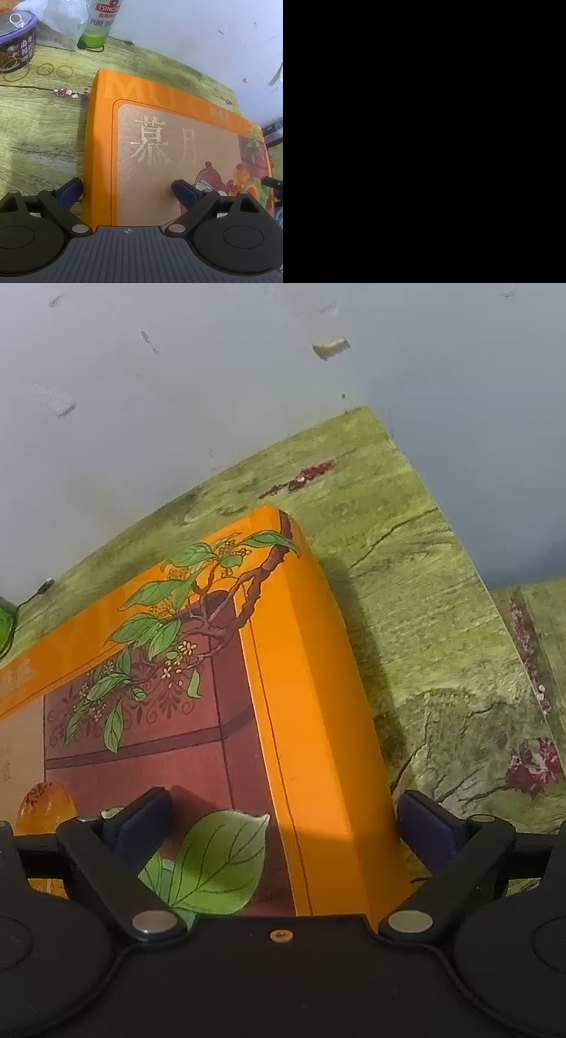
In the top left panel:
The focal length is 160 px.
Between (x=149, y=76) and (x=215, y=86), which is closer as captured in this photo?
(x=149, y=76)

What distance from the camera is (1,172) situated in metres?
0.143

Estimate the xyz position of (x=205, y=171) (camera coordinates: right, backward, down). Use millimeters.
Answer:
(71, -168, 32)

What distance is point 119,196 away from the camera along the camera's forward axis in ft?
0.406

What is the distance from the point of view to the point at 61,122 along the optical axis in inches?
7.97

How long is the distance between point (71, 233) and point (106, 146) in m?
0.084

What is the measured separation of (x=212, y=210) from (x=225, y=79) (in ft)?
1.581

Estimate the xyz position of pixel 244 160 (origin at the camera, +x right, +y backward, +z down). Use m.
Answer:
(0.155, -0.211, 0.027)

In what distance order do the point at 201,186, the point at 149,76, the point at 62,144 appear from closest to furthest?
the point at 201,186, the point at 62,144, the point at 149,76

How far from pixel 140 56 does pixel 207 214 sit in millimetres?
357

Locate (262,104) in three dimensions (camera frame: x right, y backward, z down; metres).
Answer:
(0.489, -0.514, -0.150)

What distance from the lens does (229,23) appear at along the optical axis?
26.1 centimetres

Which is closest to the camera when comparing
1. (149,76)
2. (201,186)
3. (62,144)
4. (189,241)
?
(189,241)

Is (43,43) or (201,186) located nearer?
(201,186)

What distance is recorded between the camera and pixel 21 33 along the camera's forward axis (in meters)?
0.146

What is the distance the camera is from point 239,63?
36.8 centimetres

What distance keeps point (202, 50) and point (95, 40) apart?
0.263 metres

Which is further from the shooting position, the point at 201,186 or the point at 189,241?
the point at 201,186

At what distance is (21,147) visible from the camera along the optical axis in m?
0.166

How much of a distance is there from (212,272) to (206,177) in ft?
0.456

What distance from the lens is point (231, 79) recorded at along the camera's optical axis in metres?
0.430

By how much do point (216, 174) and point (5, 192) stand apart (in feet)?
0.827

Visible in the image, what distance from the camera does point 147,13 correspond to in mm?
269
